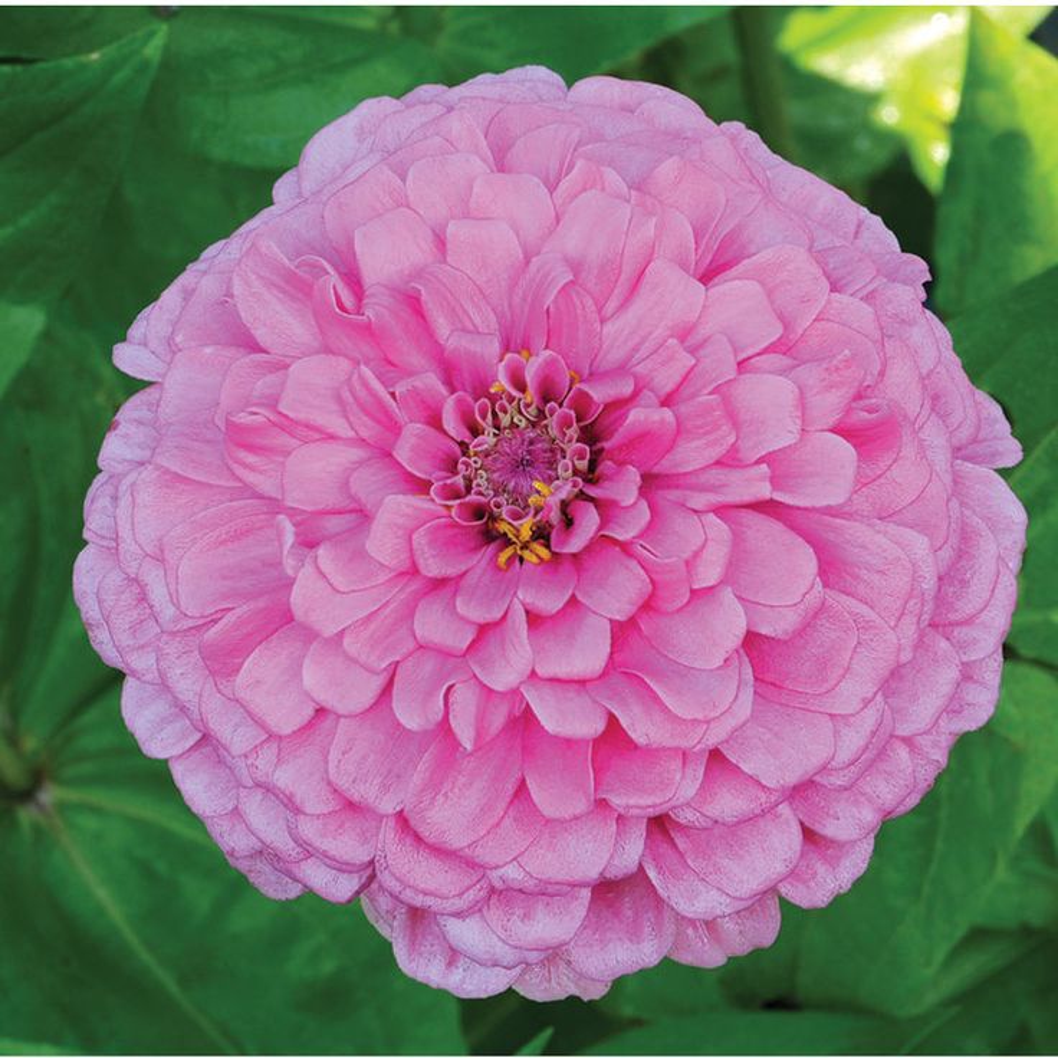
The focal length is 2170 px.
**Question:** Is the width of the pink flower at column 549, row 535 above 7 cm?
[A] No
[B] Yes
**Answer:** B

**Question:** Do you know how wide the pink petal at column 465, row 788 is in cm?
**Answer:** 1.1 cm

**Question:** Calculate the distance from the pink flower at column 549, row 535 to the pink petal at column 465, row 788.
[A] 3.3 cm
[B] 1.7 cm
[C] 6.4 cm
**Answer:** A

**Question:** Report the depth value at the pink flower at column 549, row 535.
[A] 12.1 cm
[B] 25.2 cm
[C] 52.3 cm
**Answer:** B

